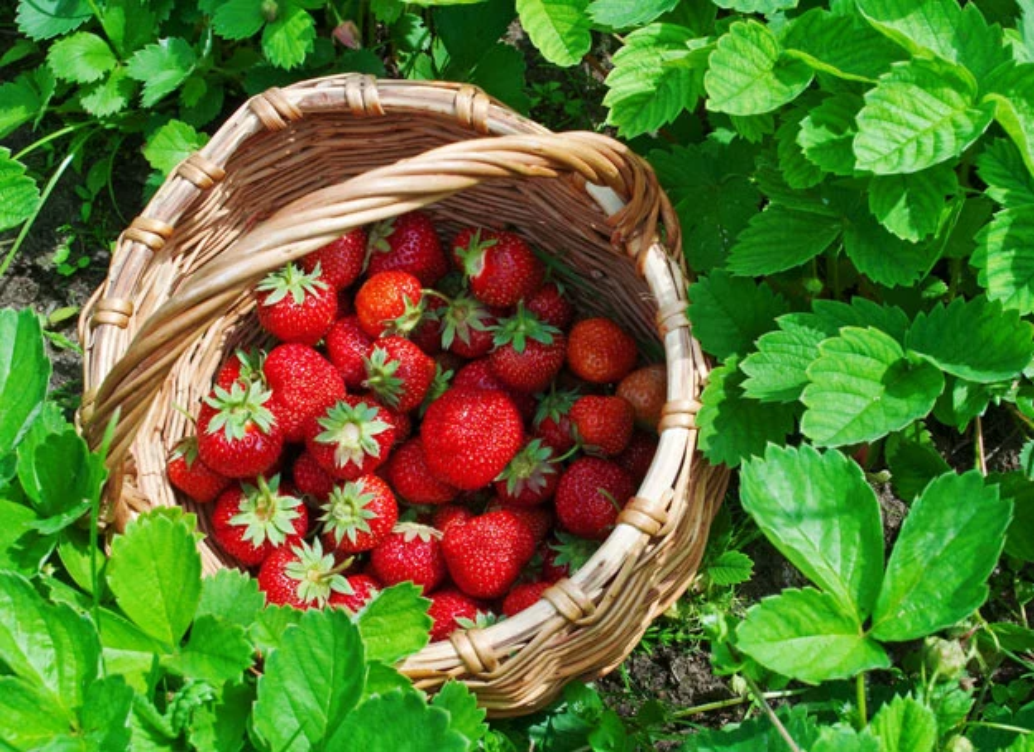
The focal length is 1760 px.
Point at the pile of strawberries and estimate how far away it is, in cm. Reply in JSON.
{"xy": [422, 425], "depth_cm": 64.0}
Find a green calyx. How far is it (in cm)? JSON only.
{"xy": [351, 432], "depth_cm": 62.9}
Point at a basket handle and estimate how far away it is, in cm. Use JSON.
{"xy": [356, 212], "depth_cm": 54.5}
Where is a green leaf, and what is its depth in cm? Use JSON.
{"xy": [938, 556], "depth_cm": 50.6}
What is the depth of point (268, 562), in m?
0.627
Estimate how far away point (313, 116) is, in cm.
63.7
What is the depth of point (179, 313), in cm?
54.3
